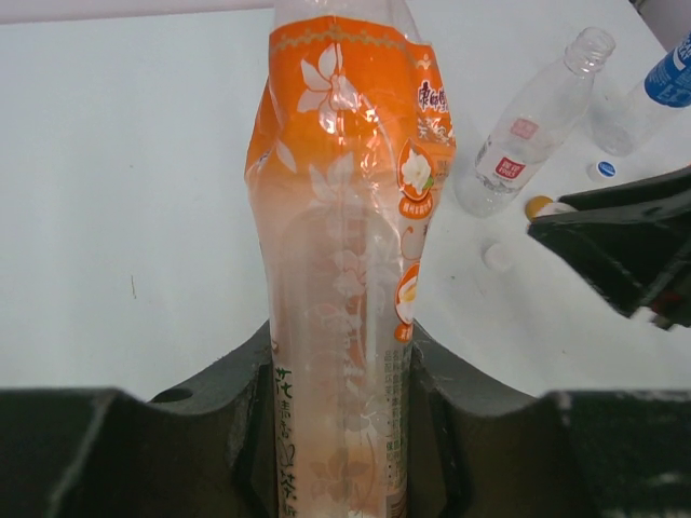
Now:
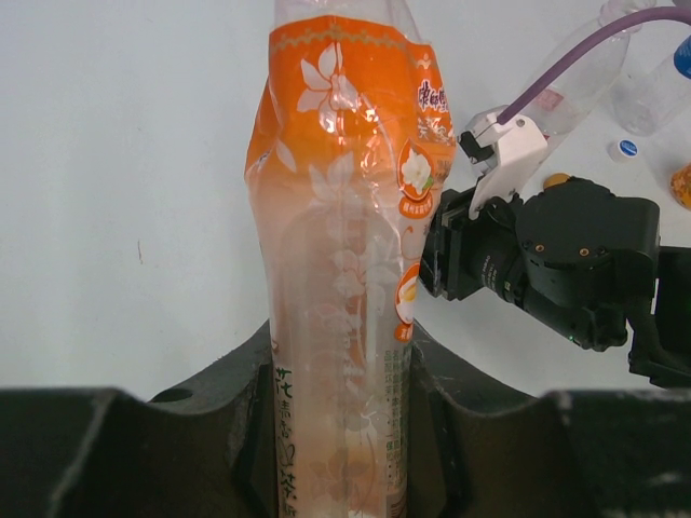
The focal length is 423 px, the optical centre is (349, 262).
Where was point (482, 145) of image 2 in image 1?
moved
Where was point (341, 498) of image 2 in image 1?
moved
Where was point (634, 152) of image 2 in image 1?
[612, 173]
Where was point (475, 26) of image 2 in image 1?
[457, 54]
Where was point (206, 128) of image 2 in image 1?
[197, 161]
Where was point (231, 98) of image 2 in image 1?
[221, 131]
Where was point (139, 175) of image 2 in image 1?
[132, 208]
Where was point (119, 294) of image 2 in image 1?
[113, 326]
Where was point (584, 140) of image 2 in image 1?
[565, 162]
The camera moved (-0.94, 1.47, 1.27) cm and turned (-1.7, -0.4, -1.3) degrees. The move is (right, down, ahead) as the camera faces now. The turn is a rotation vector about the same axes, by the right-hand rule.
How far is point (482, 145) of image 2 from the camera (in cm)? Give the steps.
Match in image 1: it moved, so can't triangulate
Depth ~ 29.6 cm
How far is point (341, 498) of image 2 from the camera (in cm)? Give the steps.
Match in image 1: it moved, so can't triangulate
Depth ~ 9.4 cm
